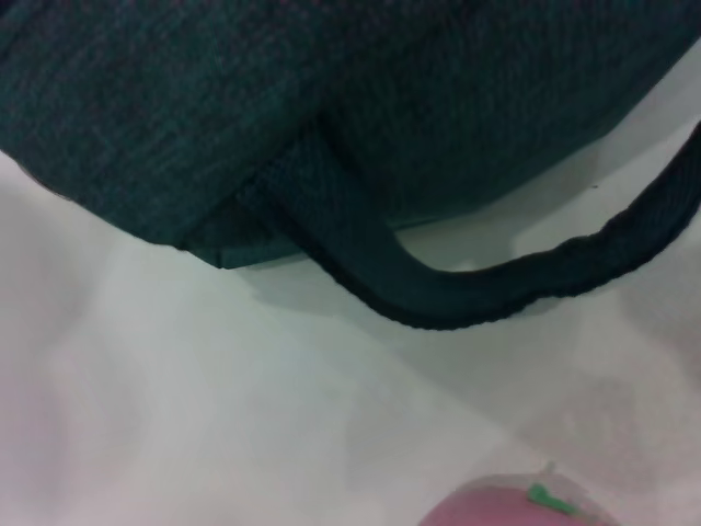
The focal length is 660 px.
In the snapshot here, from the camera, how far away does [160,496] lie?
252mm

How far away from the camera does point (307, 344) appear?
0.825ft

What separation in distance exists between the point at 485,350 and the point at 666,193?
8.0 centimetres

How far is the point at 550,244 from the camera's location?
232mm

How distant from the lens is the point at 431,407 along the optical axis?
233mm

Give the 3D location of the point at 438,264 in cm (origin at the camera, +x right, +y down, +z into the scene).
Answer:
(2.9, 0.0, 24.1)

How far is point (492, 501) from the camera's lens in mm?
212

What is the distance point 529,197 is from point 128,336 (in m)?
0.168

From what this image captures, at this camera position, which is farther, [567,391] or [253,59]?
[567,391]

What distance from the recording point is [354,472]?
0.771ft

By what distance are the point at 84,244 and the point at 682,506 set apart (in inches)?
9.83

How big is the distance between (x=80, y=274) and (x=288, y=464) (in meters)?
0.125

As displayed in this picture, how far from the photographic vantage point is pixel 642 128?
235 mm

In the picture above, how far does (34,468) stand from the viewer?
0.271 m

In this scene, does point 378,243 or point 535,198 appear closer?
point 378,243

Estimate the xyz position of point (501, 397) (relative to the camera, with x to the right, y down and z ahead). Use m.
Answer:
(0.049, 0.045, 0.227)

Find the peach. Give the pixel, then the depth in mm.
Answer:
(504, 505), 208 mm

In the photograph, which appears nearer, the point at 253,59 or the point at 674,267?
the point at 253,59
